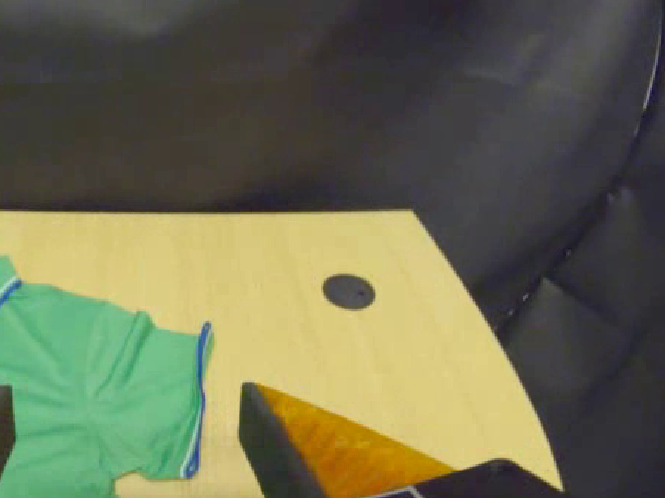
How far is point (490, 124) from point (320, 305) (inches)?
About 13.0 in.

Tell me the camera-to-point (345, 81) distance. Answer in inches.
About 18.8 in.

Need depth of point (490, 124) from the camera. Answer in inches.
About 22.1 in.

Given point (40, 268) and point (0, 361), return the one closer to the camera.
Point (0, 361).

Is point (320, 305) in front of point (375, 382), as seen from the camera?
No.

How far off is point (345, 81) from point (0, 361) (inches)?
About 17.9 in.

